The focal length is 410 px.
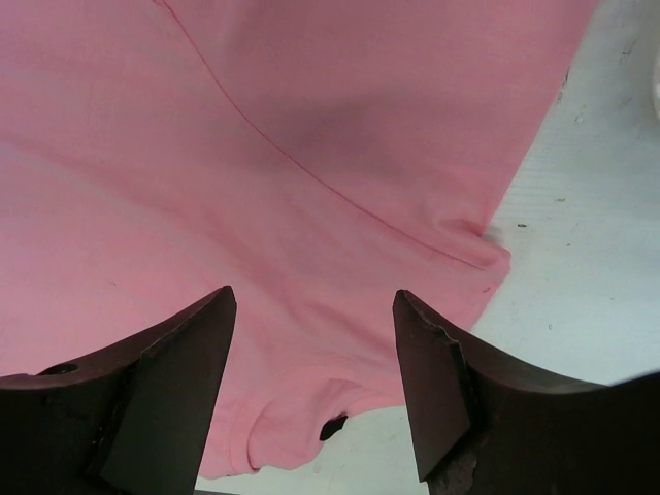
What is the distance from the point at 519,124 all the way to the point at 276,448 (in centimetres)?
28.3

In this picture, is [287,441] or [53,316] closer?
[53,316]

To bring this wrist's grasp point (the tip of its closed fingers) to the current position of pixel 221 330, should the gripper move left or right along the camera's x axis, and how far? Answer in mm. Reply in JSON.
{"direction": "left", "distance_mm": 30}

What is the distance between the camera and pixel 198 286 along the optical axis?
25.5cm

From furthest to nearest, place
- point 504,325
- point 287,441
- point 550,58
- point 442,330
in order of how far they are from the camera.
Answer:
point 287,441 > point 504,325 > point 550,58 > point 442,330

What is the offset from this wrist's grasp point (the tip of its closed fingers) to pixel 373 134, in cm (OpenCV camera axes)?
(2.7, -7.4, 4.4)

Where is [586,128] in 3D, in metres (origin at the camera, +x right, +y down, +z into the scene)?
(0.117, -0.057, 0.182)

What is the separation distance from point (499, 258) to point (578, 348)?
9.7cm

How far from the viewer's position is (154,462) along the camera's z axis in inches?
3.29

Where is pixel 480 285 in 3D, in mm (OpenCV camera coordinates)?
(86, 18, 230)

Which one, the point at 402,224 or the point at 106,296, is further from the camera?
the point at 106,296

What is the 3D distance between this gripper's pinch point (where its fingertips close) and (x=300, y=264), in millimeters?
90

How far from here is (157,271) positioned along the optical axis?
253mm

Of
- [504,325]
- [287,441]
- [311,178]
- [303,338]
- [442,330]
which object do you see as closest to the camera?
[442,330]

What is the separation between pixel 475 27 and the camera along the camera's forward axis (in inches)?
6.54

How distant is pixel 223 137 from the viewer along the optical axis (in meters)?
0.203

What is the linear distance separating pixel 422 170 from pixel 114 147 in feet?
0.527

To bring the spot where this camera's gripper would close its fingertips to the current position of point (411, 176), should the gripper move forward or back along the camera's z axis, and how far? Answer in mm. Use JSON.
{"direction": "forward", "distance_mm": 53}

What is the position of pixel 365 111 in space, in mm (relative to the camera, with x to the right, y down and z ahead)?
(16, -66, 189)

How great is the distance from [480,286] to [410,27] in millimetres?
140

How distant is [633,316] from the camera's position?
0.760 feet

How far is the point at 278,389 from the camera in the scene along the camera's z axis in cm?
29.9

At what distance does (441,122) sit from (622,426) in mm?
169

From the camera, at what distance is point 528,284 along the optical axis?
22.8 centimetres

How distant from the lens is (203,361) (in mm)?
114

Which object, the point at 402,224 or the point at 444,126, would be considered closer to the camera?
the point at 444,126

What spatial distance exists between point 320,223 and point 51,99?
0.150m
